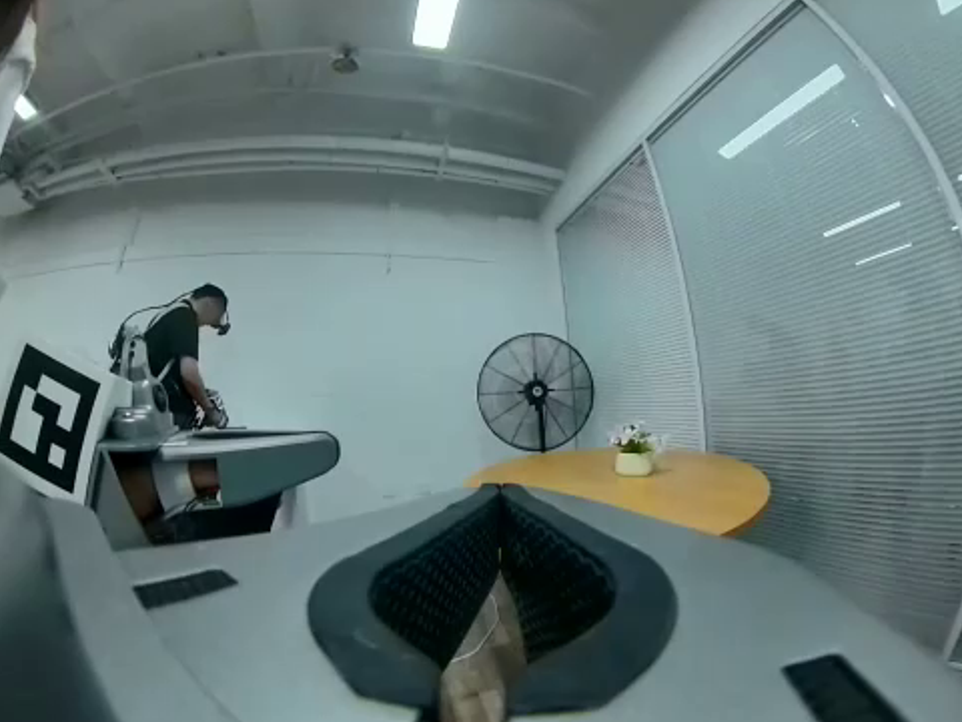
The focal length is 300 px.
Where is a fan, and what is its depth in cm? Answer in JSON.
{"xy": [532, 386], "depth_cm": 201.7}
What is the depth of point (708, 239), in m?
1.201
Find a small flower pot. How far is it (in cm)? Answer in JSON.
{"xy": [630, 464], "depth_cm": 94.4}
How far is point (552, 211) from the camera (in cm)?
257.1
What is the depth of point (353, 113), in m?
2.246
